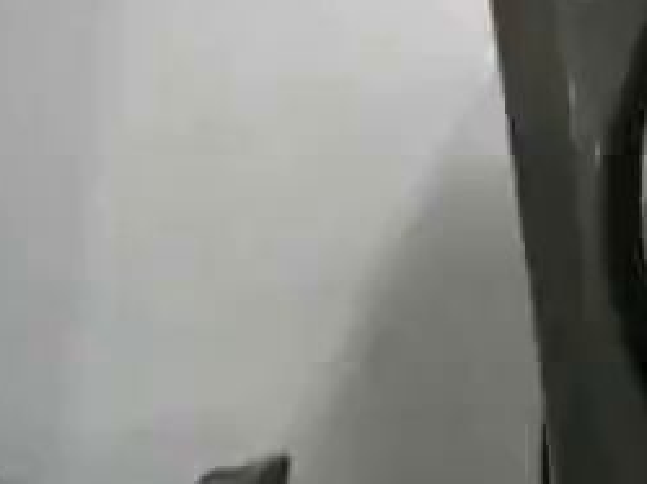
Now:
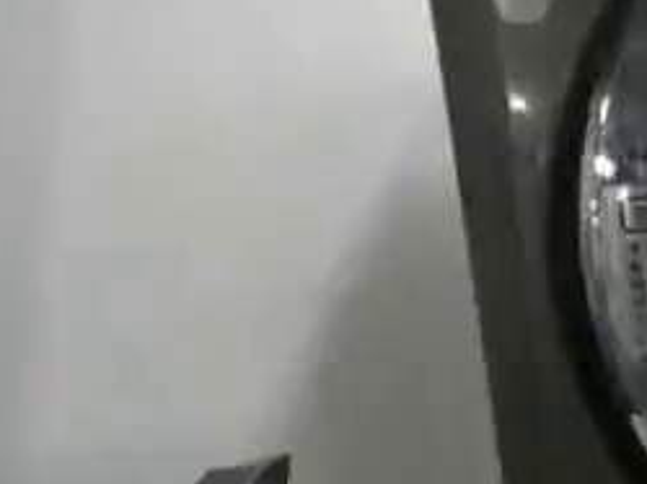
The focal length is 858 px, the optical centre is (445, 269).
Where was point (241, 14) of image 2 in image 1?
out of view
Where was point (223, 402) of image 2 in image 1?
[263, 386]
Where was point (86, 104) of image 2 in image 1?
[133, 87]
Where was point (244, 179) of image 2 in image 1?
[288, 164]
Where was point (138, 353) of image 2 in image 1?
[180, 335]
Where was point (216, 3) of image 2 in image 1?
out of view
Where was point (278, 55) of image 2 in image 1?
[324, 39]
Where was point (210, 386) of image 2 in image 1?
[251, 370]
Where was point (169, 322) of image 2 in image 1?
[211, 304]
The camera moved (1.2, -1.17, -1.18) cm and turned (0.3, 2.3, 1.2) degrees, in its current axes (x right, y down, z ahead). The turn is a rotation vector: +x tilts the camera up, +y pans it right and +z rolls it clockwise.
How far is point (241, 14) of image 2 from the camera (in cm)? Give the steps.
Match in image 1: out of view, so can't triangulate
Depth by eye ~ 137.0 cm
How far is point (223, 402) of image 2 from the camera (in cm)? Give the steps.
Match in image 1: (263, 386)
Lens distortion: small
With the camera's turn undone = (263, 386) rotated by (-0.3, -2.3, -1.2) degrees = (229, 396)
Parallax in x = 229 - 223 = 6 px, too small to triangulate
Depth by eye ~ 132.2 cm
